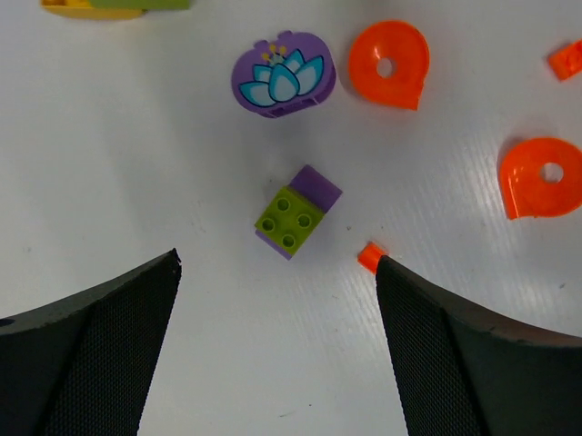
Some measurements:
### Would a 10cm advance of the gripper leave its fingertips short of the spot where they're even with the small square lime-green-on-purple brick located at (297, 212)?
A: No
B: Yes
A

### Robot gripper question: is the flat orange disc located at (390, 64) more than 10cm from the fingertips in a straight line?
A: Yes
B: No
A

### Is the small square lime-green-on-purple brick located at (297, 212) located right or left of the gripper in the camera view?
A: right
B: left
A

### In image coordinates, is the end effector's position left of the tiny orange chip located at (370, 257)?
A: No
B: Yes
B

